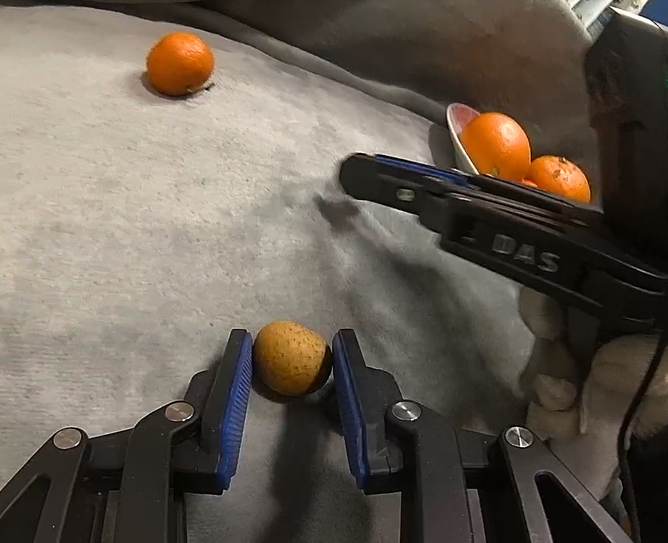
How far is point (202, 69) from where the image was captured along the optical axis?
0.539 ft

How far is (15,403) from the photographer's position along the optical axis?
0.073 m

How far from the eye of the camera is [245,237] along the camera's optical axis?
152 mm

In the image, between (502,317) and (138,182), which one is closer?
(138,182)

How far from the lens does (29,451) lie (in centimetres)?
6.9

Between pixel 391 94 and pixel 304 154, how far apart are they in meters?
0.159

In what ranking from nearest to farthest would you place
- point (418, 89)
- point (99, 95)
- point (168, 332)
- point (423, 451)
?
point (423, 451) → point (168, 332) → point (99, 95) → point (418, 89)

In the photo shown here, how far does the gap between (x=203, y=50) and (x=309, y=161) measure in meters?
0.084

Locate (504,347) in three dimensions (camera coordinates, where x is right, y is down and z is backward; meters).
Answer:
(0.106, 0.048, -0.212)

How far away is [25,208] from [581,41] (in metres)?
0.469

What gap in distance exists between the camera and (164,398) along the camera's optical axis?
0.103 m

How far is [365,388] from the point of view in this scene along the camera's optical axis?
9.2 cm

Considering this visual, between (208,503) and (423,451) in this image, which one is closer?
(423,451)

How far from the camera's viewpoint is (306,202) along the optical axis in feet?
0.598

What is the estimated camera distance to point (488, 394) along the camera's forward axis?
0.184 m

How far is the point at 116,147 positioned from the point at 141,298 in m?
0.072

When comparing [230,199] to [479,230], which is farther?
[230,199]

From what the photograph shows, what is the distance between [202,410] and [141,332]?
4.5cm

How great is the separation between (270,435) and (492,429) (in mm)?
122

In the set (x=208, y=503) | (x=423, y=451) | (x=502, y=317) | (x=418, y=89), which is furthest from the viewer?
(x=418, y=89)

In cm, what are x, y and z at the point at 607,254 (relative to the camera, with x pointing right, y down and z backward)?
(8.1, -0.3, -8.9)

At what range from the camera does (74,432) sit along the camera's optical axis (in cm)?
6.1

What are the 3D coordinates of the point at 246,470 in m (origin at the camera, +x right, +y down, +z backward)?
(-0.026, 0.063, -0.104)
